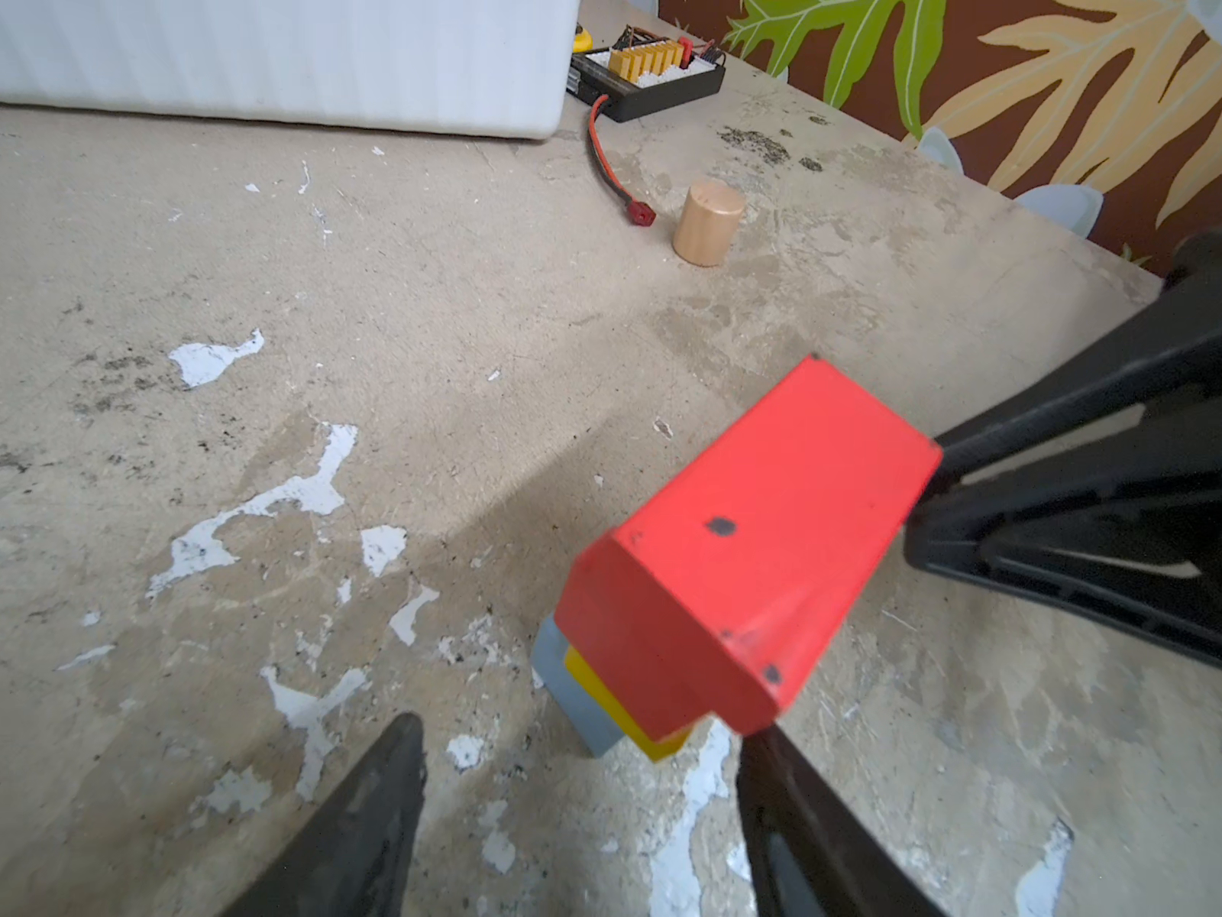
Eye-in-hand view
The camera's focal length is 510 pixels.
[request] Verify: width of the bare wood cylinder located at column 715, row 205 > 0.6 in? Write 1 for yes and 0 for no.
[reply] 1
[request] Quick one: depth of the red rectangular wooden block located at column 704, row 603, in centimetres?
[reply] 6.7 cm
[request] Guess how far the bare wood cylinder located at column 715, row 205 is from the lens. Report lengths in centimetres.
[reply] 25.9 cm
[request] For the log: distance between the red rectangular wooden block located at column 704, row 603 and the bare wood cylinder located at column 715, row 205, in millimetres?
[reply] 241 mm
